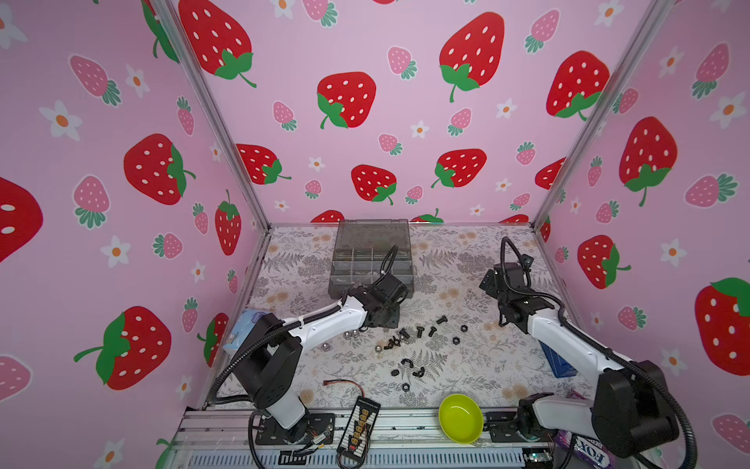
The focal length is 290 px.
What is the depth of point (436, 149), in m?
1.01
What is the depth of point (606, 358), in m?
0.47
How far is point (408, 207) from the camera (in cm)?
120.2
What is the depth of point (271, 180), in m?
1.10
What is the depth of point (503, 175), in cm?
109.6
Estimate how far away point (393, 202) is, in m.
1.19
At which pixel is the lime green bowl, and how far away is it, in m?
(461, 418), 0.766 m
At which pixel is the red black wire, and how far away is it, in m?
(325, 382), 0.830 m
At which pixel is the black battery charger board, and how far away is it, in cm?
(360, 425), 73.8 cm
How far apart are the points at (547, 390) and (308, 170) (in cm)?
105.6
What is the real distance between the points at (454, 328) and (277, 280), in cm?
65.6
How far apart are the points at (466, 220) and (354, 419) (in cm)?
89.5
